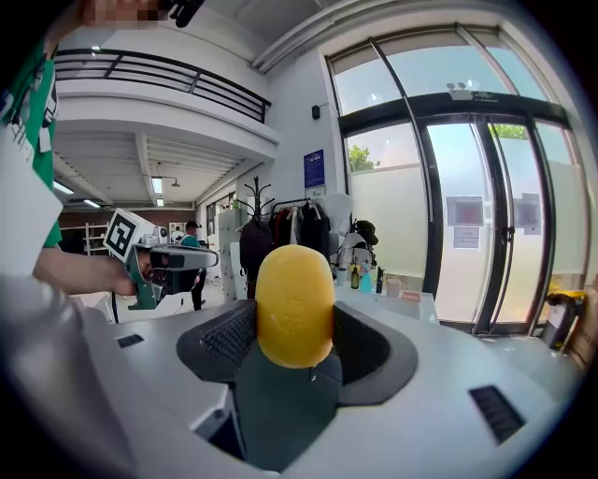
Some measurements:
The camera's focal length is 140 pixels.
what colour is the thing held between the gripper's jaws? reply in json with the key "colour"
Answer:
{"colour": "yellow"}
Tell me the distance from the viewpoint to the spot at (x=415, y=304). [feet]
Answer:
It's roughly 2.0 feet from the lens.
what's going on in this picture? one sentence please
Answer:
a gripper is holding a rounded yellow object in a bright room with tall glass doors, while someone at the left holds another handheld device with a black and white marker on it.
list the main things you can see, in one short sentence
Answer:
there's a gripper holding a rounded object, a coat rack with clothes, glass doors, a balcony railing, some bottles and a couple of people.
